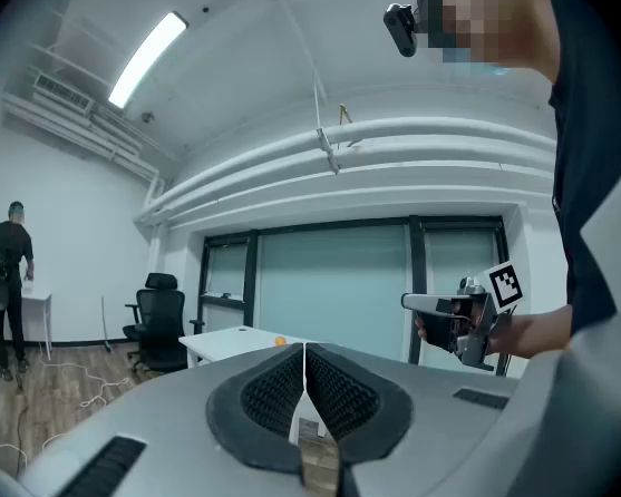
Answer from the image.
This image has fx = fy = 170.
> For this image, determine the depth of point x=437, y=195. Measure in m. Reply in plain English.
It's 1.14 m away.
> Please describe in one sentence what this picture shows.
A wide-angle view over a gripper's dark, textured fingers shows a white room with pipes along the wall, a white table, an office chair, a person at the right holding a device with a square black-and-white marker, and another person standing at the far left.
> Point x=258, y=143 from the food near x=278, y=341, distance, in m? Reply in plain English.
My estimate is 2.19 m.
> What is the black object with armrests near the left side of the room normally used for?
It is normally used for sitting, typically at a desk.
> What's the z-distance of point x=299, y=335 from the camera, in m? Reply in plain English.
It's 1.62 m away.
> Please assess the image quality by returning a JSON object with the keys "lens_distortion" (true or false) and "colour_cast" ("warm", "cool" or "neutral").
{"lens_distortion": true, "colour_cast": "cool"}
